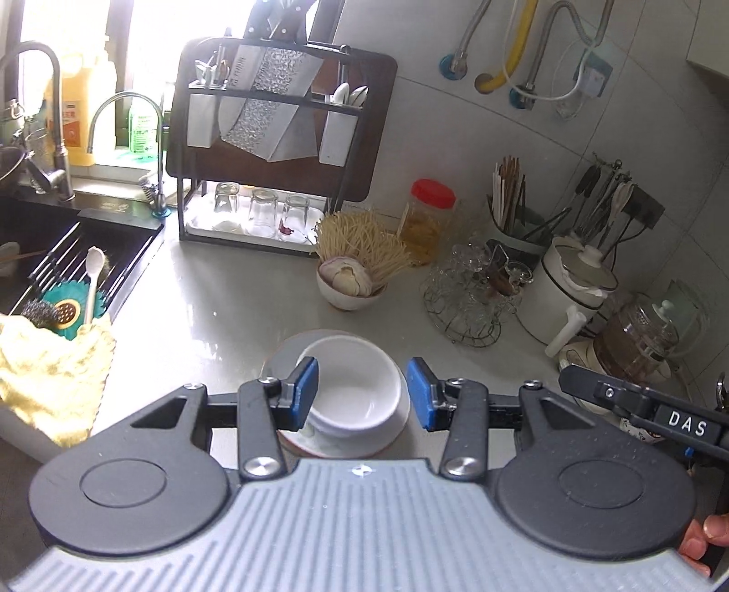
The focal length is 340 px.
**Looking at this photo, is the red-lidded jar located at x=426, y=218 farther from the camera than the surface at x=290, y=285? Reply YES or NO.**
YES

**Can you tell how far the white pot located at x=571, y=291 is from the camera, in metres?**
0.564

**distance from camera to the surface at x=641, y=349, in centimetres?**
47.9

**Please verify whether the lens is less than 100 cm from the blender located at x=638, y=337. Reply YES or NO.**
YES

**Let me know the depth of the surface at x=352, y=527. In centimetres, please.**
4.5

